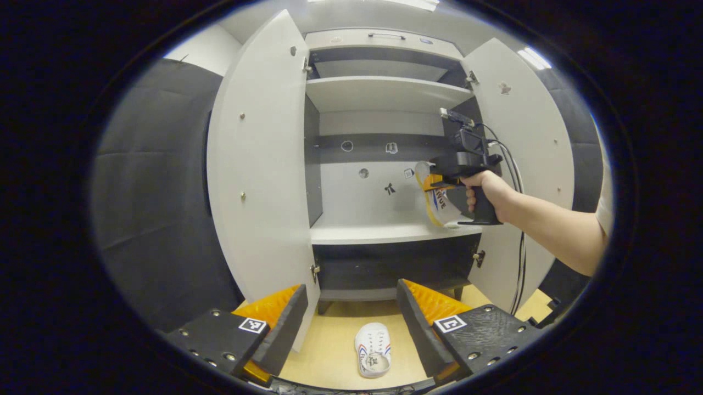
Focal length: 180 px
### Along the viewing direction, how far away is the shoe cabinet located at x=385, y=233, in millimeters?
414 millimeters.

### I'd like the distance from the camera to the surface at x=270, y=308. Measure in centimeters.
9.2 centimeters.

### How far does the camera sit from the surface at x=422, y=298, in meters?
0.105 meters.

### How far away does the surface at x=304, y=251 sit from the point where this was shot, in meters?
0.354 meters.

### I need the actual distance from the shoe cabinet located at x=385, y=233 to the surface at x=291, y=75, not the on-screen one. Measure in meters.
0.466 meters.

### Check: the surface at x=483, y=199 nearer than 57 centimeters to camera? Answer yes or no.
Yes.

